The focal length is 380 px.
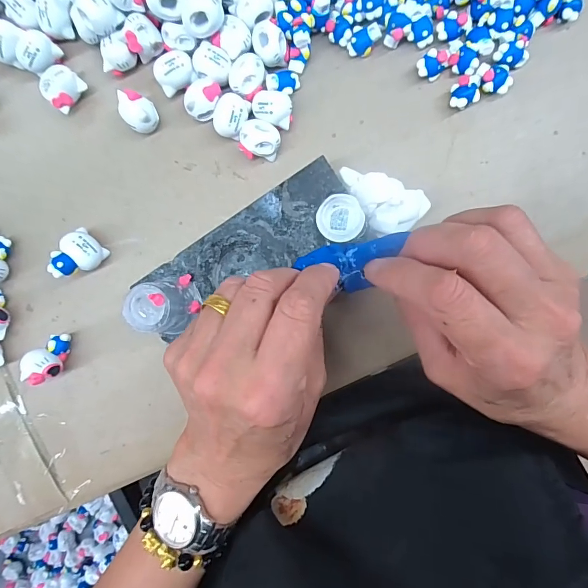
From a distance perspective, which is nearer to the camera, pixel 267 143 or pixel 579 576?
pixel 579 576

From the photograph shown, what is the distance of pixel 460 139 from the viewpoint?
24.9 centimetres

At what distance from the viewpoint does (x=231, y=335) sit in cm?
16.8

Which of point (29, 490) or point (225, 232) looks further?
point (29, 490)

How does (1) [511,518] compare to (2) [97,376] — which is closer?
(1) [511,518]

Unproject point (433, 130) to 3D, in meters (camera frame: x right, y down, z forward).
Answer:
(0.091, -0.107, 0.251)

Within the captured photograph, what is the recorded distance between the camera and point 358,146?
256mm

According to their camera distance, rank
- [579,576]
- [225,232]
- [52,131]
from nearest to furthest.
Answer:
[579,576], [225,232], [52,131]

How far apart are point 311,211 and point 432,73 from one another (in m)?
0.12

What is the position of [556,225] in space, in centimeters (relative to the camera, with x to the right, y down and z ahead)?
(16.6, -4.4, 24.4)

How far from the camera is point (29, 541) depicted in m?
0.52

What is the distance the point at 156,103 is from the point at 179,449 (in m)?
0.23

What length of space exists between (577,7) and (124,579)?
1.445 feet

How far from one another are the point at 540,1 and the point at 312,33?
0.458 ft

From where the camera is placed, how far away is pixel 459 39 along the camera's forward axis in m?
0.24

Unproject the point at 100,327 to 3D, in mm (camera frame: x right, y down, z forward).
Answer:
(-132, 23, 262)

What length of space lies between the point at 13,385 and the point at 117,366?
0.07 meters

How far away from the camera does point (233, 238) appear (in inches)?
9.45

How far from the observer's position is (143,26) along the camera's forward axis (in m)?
0.24

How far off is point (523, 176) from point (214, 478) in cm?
25.9

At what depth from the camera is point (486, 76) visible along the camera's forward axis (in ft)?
0.78

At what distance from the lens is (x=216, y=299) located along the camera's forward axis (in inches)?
7.22

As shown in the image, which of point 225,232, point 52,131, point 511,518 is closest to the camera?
point 511,518
